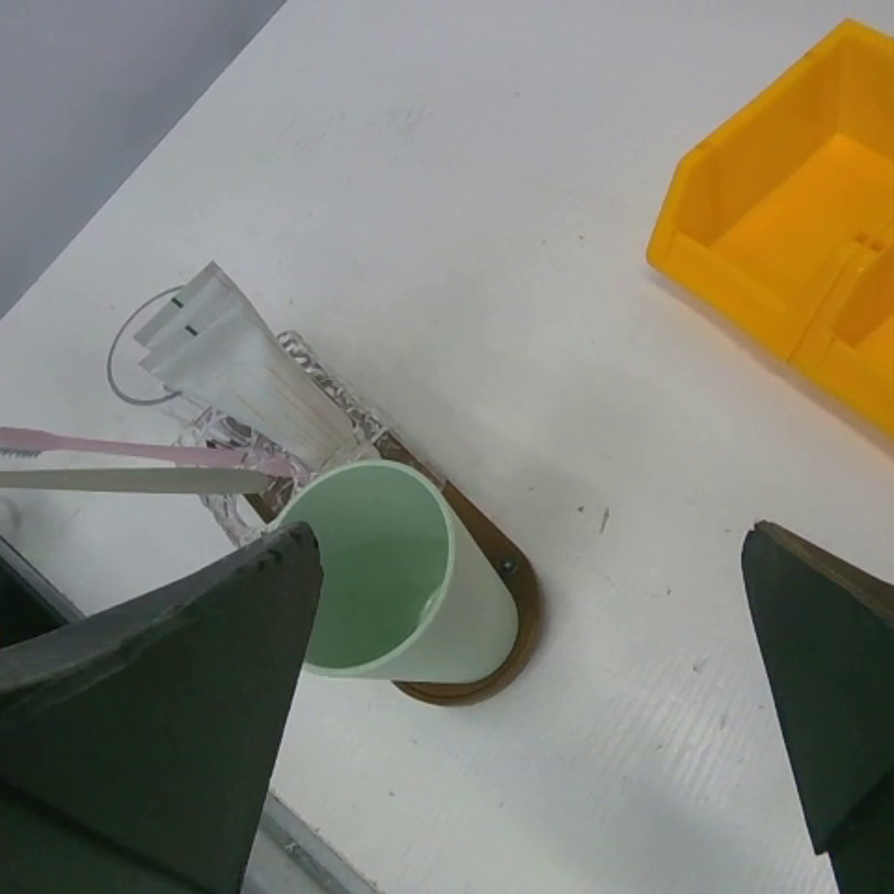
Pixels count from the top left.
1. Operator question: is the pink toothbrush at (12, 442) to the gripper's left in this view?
yes
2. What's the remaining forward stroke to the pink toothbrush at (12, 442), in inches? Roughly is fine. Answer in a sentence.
The pink toothbrush at (12, 442) lies ahead of the gripper tips, along the gripper axis, by 5 inches.
